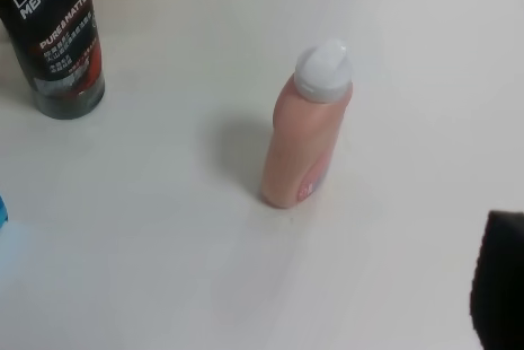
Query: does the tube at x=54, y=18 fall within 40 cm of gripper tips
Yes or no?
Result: Yes.
